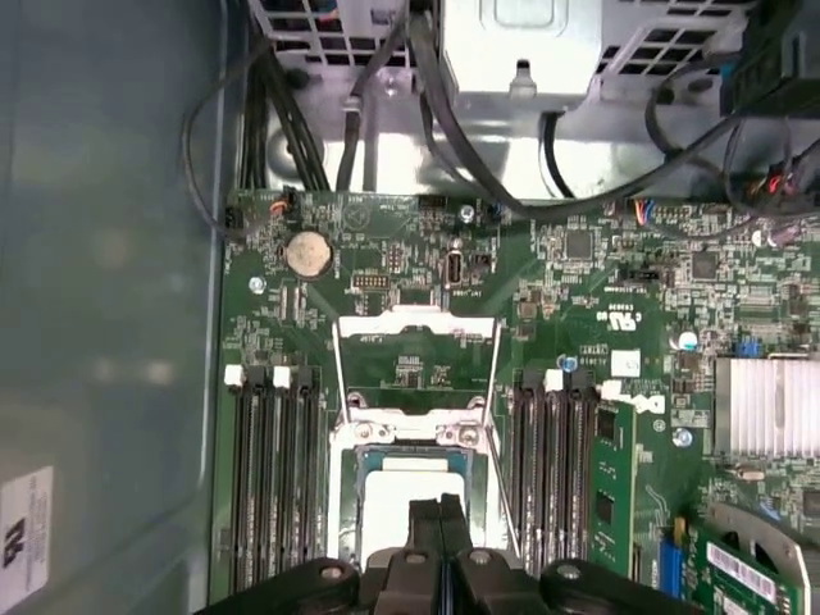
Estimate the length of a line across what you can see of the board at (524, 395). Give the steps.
Physical size ~ 22.4 cm
Edges: (218, 395), (714, 395)
Size in the image = 714 - 218 = 496 px
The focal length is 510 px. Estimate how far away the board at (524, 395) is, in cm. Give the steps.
Depth = focal length * physical size / size in the image = 510 * 22.4 / 496 = 23.0 cm
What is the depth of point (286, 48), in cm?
22.8
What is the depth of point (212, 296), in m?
0.225
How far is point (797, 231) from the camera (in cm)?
23.1
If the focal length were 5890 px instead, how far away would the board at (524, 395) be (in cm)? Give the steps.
Depth = focal length * physical size / size in the image = 5890 * 22.4 / 496 = 266.0 cm
